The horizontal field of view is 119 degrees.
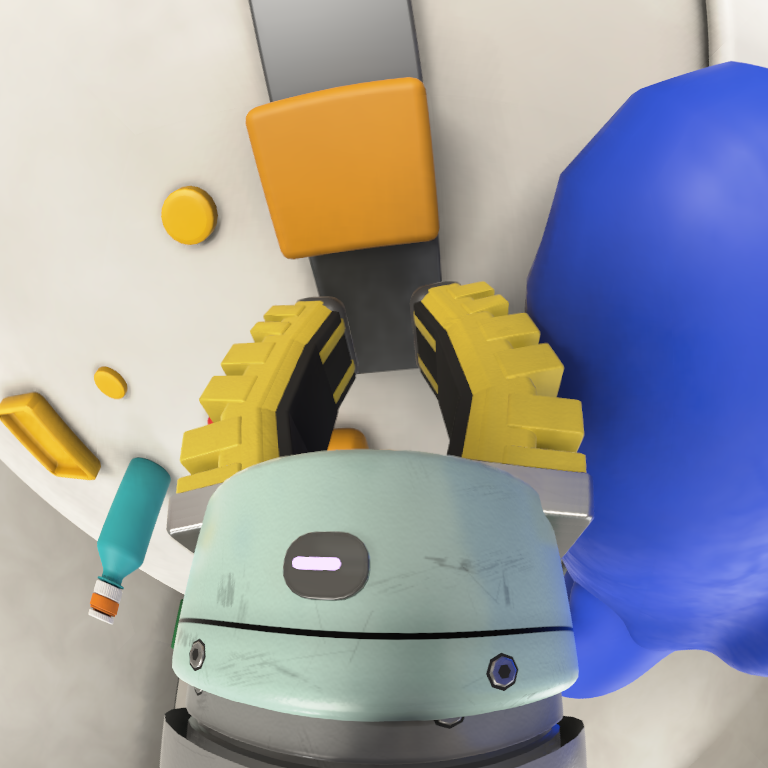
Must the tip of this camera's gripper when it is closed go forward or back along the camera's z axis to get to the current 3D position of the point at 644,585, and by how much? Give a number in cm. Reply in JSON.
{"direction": "forward", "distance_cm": 2.7}

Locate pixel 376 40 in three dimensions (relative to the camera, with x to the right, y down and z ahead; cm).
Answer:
(-0.3, -11.7, 8.7)

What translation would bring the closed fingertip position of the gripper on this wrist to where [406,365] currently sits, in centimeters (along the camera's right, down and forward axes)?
(1.2, 0.2, 7.2)

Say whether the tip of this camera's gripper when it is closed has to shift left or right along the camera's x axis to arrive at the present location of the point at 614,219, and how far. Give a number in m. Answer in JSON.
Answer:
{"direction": "right", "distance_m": 0.046}

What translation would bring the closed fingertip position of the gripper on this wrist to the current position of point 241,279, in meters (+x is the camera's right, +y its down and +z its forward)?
(-0.069, -0.039, 0.048)

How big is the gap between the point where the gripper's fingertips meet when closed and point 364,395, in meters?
0.104

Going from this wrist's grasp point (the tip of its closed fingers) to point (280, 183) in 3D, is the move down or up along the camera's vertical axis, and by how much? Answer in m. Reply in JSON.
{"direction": "up", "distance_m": 0.045}

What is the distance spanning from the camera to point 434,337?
99mm

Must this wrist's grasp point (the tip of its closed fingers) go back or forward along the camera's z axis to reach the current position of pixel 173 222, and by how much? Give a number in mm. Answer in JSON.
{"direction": "forward", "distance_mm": 19}

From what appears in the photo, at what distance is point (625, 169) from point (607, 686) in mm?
441

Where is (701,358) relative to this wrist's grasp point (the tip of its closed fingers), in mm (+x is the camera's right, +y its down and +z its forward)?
(68, 6, -60)

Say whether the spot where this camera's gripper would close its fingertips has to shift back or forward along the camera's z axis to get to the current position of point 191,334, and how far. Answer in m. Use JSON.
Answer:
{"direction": "forward", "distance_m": 0.070}

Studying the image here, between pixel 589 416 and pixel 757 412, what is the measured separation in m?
0.047

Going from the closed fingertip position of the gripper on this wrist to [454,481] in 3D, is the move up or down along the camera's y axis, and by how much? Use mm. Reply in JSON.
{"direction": "down", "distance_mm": 24}

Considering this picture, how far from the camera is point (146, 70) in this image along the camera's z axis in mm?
90

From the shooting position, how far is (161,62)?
0.293 ft

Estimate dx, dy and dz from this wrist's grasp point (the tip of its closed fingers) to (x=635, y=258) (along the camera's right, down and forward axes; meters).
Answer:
(0.050, -0.013, -0.060)

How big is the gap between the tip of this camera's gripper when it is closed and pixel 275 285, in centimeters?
8.1

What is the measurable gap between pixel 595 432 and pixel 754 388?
0.046 m

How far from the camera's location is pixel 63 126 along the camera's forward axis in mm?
97
